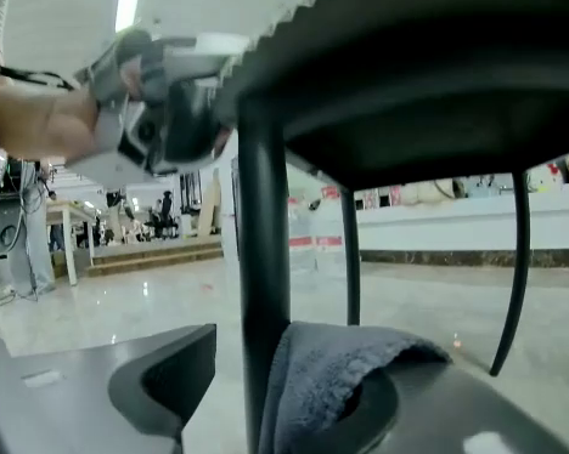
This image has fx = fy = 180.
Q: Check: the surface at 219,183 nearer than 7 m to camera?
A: Yes.
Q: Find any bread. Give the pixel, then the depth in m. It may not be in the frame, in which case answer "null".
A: null
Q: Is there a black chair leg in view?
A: Yes.
